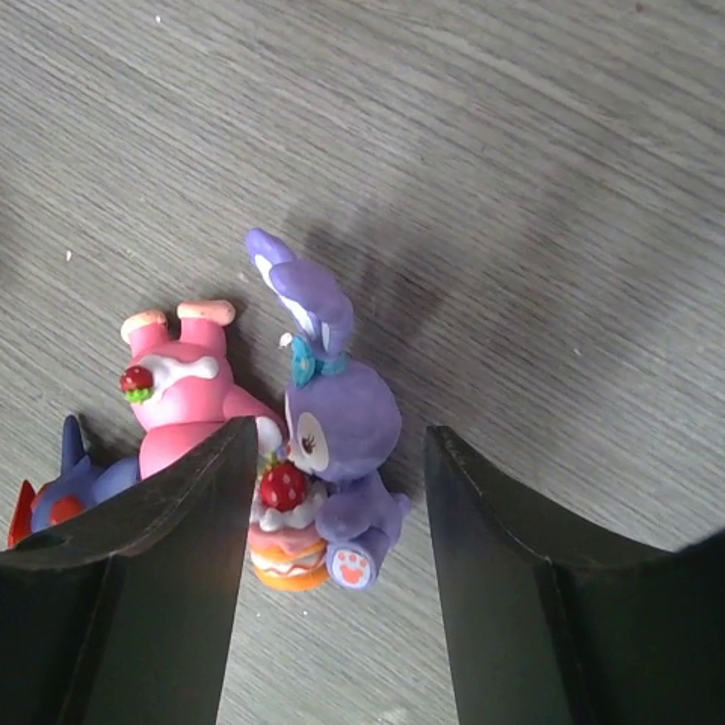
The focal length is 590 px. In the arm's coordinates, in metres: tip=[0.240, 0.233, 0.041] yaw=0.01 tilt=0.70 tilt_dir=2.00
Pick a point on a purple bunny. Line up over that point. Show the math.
Purple bunny: pixel (343, 419)
Where the gripper would land: (337, 433)
Offset right in the image: about 0.003 m
Offset up in the image: about 0.005 m
Image right, in the arm's axes = (cos(yaw), sin(yaw)) = (cos(0.01), sin(0.01)) = (1.000, 0.010)
Image up, in the arm's axes = (-sin(yaw), cos(yaw)) = (-0.010, 1.000)
Move = offset right * image right + offset up * image up = 0.003 * (1.000, 0.010) + 0.005 * (-0.010, 1.000) = (0.003, 0.005) m
Target = tip + move = (0.240, 0.233) + (0.003, 0.005) = (0.243, 0.238) m
Length of the move = sqrt(0.003^2 + 0.005^2) = 0.006 m
Lined up before the move (within 0.02 m)? 0.006 < 0.02, so yes
